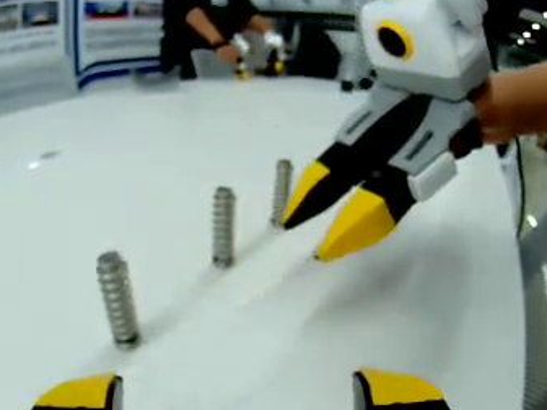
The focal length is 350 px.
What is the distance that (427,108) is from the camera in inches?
8.04

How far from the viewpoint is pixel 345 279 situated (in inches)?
9.50

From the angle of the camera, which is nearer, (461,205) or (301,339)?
(301,339)

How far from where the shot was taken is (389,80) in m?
0.223

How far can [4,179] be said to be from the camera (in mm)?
347

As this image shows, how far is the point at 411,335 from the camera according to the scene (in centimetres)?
19.2

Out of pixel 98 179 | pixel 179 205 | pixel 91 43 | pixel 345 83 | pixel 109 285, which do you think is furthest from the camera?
pixel 91 43

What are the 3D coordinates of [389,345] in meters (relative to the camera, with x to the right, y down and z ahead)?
(0.071, 0.082, 0.185)

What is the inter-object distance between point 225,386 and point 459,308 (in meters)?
0.172

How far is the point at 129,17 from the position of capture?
6.754 ft

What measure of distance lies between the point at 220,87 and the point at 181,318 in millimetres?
1091

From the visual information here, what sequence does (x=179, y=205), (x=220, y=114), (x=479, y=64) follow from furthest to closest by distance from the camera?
(x=220, y=114), (x=179, y=205), (x=479, y=64)

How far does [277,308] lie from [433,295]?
118 millimetres

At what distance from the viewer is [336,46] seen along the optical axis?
2503mm

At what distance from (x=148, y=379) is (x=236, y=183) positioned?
0.258 metres

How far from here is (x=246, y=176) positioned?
0.402m

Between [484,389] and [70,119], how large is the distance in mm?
822

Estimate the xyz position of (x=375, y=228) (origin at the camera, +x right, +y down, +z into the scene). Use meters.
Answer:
(0.057, 0.013, 0.188)

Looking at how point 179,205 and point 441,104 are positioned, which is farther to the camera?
point 179,205

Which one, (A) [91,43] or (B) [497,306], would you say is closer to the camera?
(B) [497,306]

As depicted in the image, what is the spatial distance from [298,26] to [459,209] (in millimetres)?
2836

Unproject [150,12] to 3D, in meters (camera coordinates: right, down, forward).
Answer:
(-0.880, -1.468, 2.189)

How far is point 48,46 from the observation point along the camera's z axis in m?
1.645
